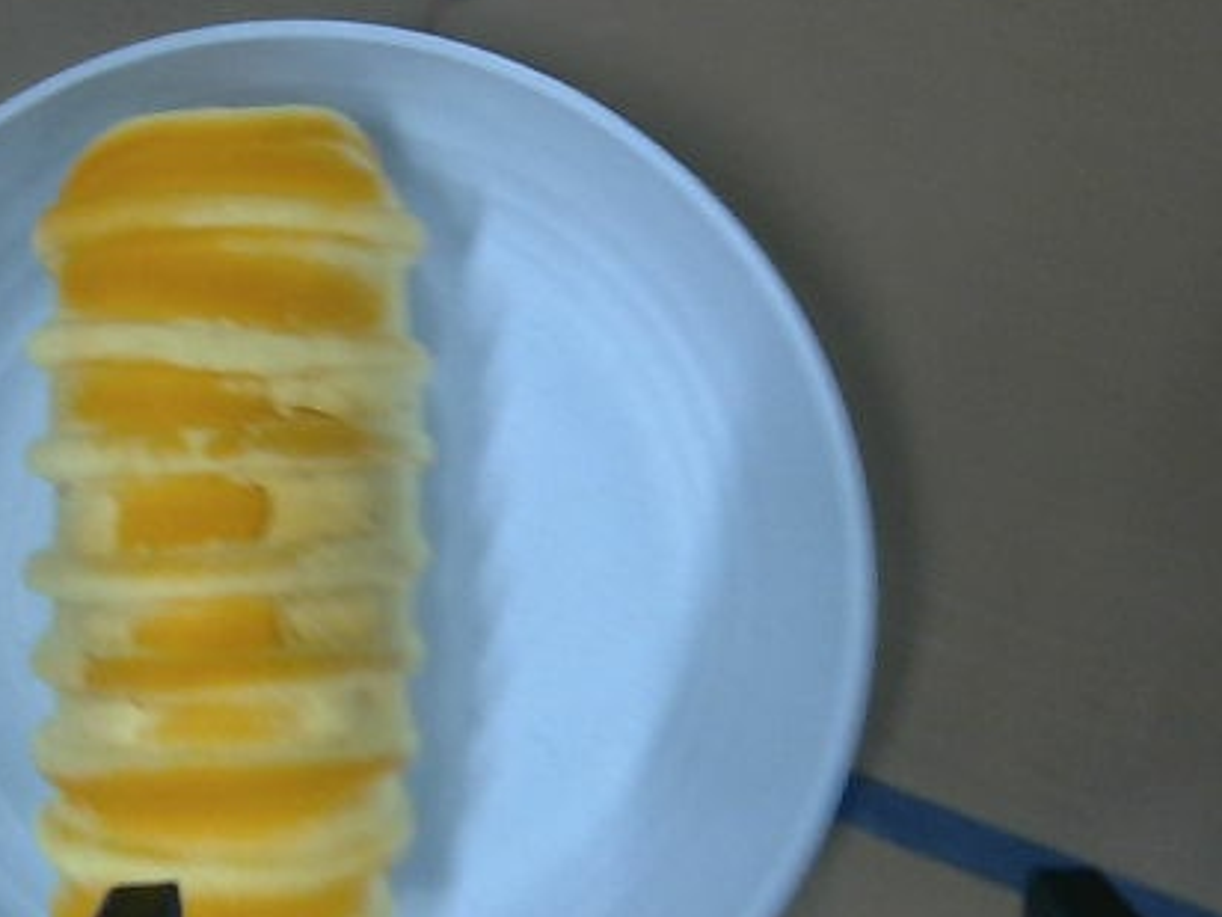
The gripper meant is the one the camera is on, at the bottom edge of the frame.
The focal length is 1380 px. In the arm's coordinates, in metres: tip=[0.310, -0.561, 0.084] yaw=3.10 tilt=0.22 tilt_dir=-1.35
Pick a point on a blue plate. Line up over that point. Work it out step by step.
Blue plate: pixel (710, 586)
Where the gripper would land: (590, 772)
Gap right in the picture ≈ 0.023 m
Gap up in the picture ≈ 0.034 m
Picture right, in the arm's axes = (cos(yaw), sin(yaw)) = (cos(3.10), sin(3.10)) = (-0.999, 0.042)
Picture up, in the arm's axes = (-sin(yaw), cos(yaw)) = (-0.042, -0.999)
Move = gap right × picture right + gap up × picture up = 0.023 × (-0.999, 0.042) + 0.034 × (-0.042, -0.999) = (-0.024, -0.033) m
Goal = tip + move = (0.310, -0.561) + (-0.024, -0.033) = (0.286, -0.594) m
Length of the move = √((-0.024)² + (-0.033)²) = 0.041 m
Lined up before the move (within 0.02 m)? 0.041 ≥ 0.02, so no
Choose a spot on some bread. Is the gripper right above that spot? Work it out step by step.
Bread: pixel (223, 553)
Where the gripper would land: (590, 772)
Gap right in the picture ≈ -0.056 m
Gap up in the picture ≈ 0.042 m
Picture right, in the arm's axes = (cos(yaw), sin(yaw)) = (cos(3.10), sin(3.10)) = (-0.999, 0.042)
Picture up, in the arm's axes = (-sin(yaw), cos(yaw)) = (-0.042, -0.999)
Move = gap right × picture right + gap up × picture up = -0.056 × (-0.999, 0.042) + 0.042 × (-0.042, -0.999) = (0.054, -0.044) m
Goal = tip + move = (0.310, -0.561) + (0.054, -0.044) = (0.364, -0.605) m
Length of the move = √(0.054² + (-0.044)²) = 0.070 m
Lined up (within 0.02 m)? 0.070 ≥ 0.02, so no
